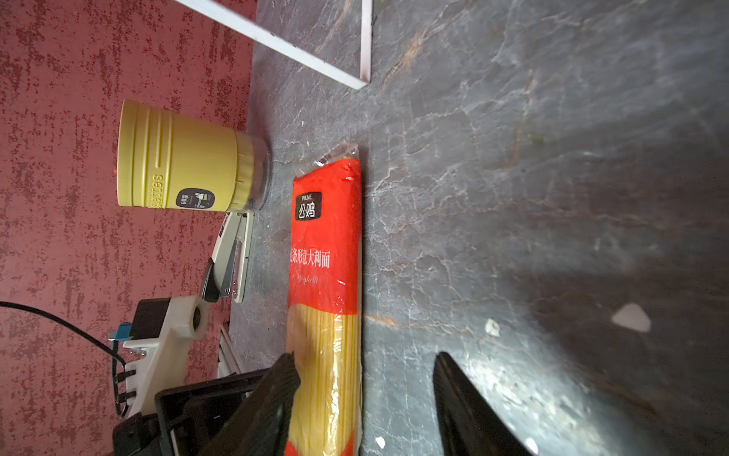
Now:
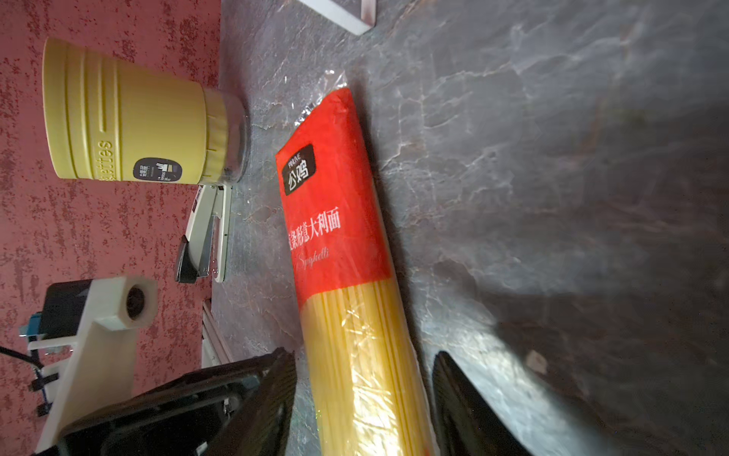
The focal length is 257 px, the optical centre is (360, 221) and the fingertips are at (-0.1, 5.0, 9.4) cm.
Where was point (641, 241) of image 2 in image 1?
[549, 224]
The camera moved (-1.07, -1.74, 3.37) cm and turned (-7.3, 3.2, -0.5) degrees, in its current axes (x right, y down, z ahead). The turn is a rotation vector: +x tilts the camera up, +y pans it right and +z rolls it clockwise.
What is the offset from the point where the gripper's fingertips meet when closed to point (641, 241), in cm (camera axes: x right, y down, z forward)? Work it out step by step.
Match in image 1: (549, 224)
Lens distortion: small
With the camera's turn undone = (549, 224) rotated by (7.3, -3.2, 0.5) degrees = (529, 193)
Disparity in x = 529 - 641 = -112 px
Pixels from centre = 529 - 360 = 169 px
Depth = (focal length · move right - pixels from centre · move ahead) / disparity = (257 · (-1.07) - 169 · 3.37) / (-112) = (-274.99 - 569.53) / (-112) = -844.52 / (-112) = 7.5 cm
Right of the camera = (x - centre x) · depth / focal length = (641 - 360) · 7.5 / 257 = 8.2 cm
Down from the camera = (y - centre y) · depth / focal length = (241 - 221) · 7.5 / 257 = 0.6 cm
Offset = (right, down, depth) - fingertips = (8.2, 0.6, 7.5) - (-0.1, 5.0, 9.4) = (8.3, -4.4, -1.9) cm
Between the fingers? no
